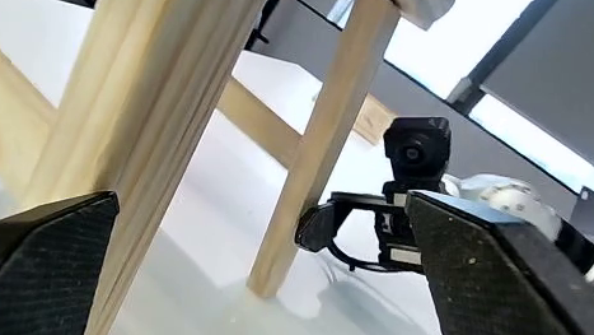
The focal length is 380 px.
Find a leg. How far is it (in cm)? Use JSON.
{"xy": [374, 17], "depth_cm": 25.0}
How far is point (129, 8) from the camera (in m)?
0.11
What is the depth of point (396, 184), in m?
0.31
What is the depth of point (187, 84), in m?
0.13
